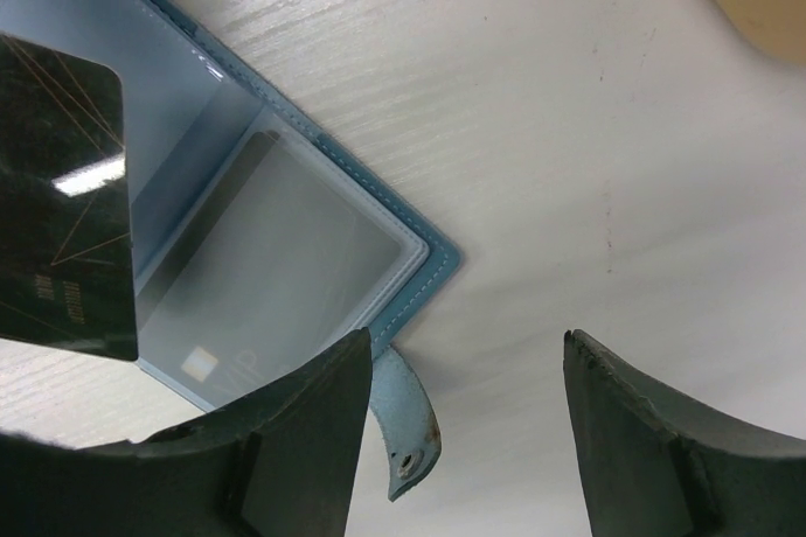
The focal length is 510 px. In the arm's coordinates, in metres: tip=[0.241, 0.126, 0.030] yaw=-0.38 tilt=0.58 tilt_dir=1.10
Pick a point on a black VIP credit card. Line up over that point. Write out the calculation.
Black VIP credit card: pixel (56, 277)
Going straight down, the gripper lands at: (463, 309)
Offset right in the picture ≈ -0.097 m
Offset up in the picture ≈ 0.027 m
Picture right, in the arm's axes = (cos(yaw), sin(yaw)) = (cos(-0.38), sin(-0.38)) = (0.929, -0.371)
Picture up, in the arm's axes = (-sin(yaw), cos(yaw)) = (0.371, 0.929)
Move = offset right × picture right + offset up × picture up = -0.097 × (0.929, -0.371) + 0.027 × (0.371, 0.929) = (-0.080, 0.061) m
Goal = tip + move = (0.241, 0.126) + (-0.080, 0.061) = (0.161, 0.187) m
Length of the move = √((-0.080)² + 0.061²) = 0.101 m
Lined up to begin with (within 0.02 m)? 0.101 ≥ 0.02, so no
